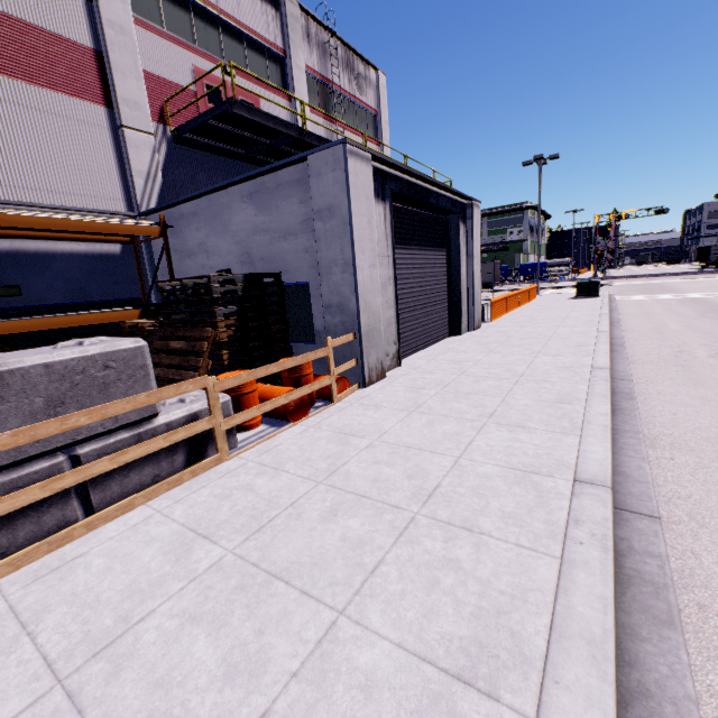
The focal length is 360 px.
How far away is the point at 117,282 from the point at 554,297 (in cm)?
2629

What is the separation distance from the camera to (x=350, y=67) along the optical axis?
2011cm

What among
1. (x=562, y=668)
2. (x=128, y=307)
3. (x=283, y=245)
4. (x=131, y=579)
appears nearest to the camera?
(x=562, y=668)

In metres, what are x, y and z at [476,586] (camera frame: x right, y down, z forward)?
(0.87, 1.69, 2.66)

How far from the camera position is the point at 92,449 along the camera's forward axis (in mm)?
3861

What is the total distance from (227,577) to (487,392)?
5.46 meters

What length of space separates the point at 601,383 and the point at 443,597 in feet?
19.5

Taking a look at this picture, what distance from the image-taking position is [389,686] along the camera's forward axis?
6.75ft

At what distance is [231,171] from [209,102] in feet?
7.52

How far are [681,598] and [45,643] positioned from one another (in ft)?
15.2

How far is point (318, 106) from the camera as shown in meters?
18.3

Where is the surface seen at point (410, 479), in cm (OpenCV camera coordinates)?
(59, 139, 414)

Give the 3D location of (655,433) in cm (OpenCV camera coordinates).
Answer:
(437, 110, 529)

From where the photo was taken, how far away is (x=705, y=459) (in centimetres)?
452

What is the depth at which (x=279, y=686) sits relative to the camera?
2.11 metres

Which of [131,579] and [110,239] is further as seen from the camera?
[110,239]

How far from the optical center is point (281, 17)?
52.0 ft

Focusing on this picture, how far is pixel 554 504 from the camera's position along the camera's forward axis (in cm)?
350

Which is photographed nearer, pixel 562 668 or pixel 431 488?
pixel 562 668

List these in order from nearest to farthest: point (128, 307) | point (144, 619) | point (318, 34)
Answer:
point (144, 619), point (128, 307), point (318, 34)

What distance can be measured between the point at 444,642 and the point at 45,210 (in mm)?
12859

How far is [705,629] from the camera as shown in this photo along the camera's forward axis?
2.48 meters

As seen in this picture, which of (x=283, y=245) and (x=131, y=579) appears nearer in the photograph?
(x=131, y=579)
